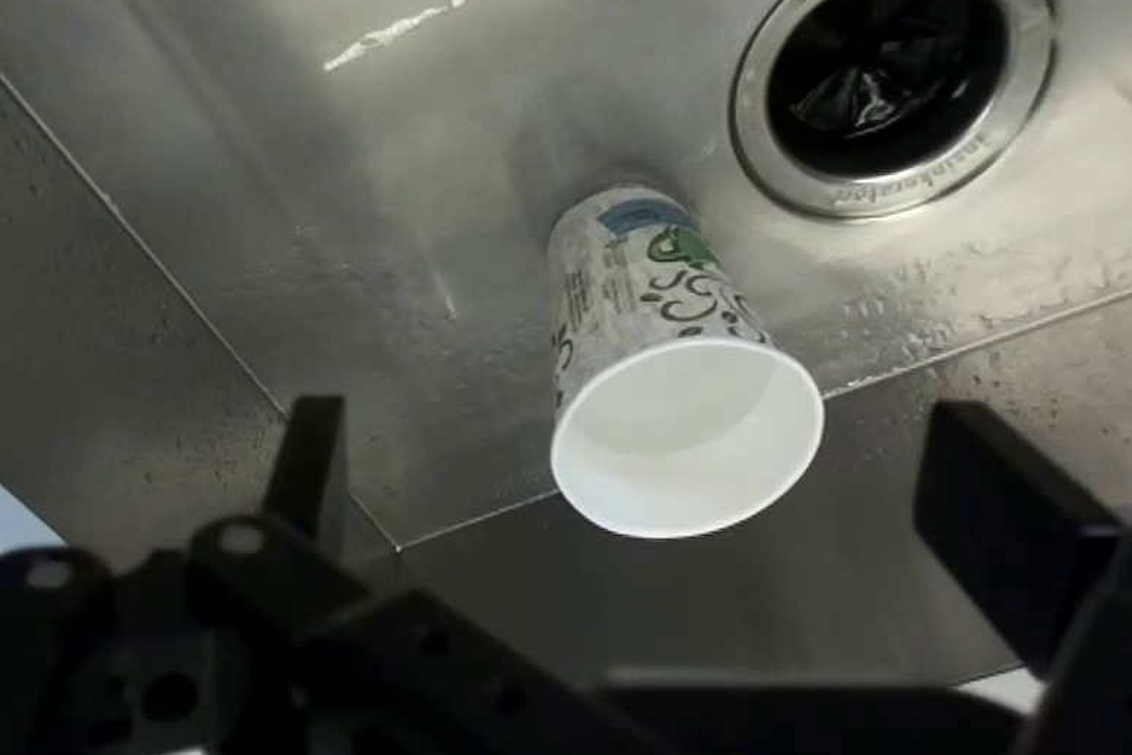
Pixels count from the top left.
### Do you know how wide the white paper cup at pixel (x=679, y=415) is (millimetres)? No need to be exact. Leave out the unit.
77

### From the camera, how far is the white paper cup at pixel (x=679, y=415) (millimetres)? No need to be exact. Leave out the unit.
359

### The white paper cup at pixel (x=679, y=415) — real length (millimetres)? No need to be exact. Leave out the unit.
120

